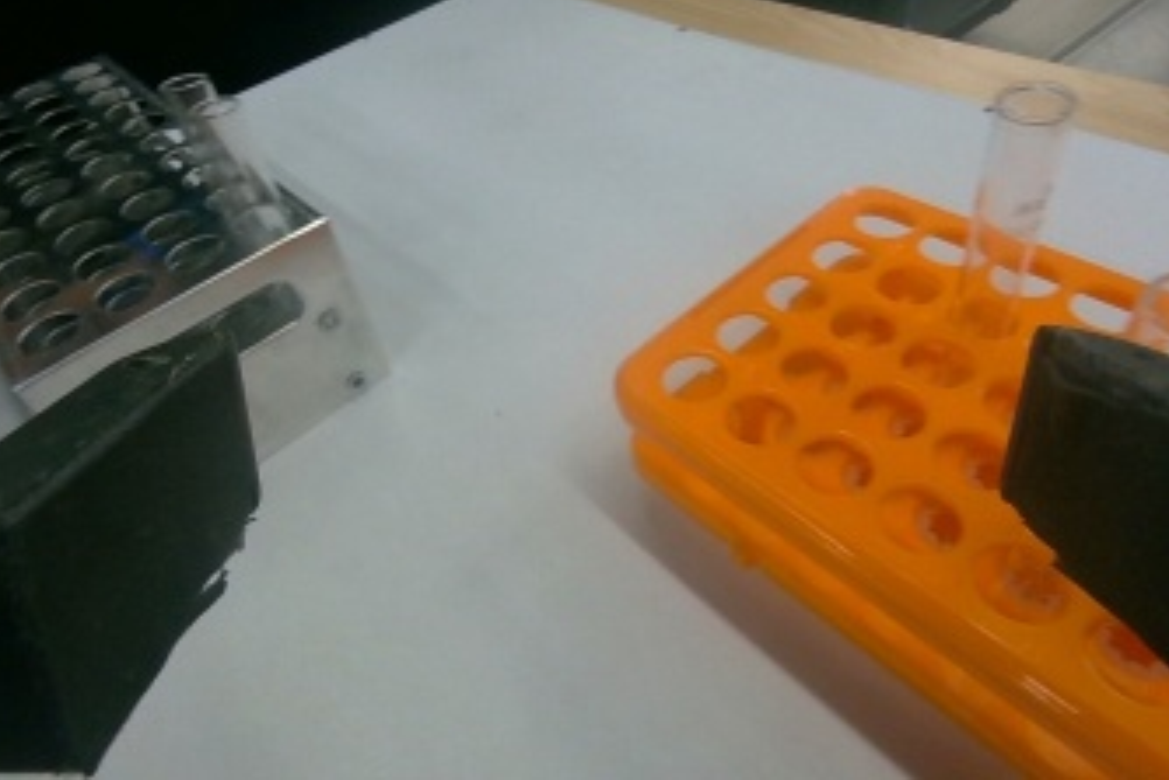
Question: Hey, could you tell me where the test tube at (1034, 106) sits relative to the gripper camera? Give me x, y, z in cm, with the axes defined as x forward, y left, z up.
Answer: (15.7, -9.6, 5.3)

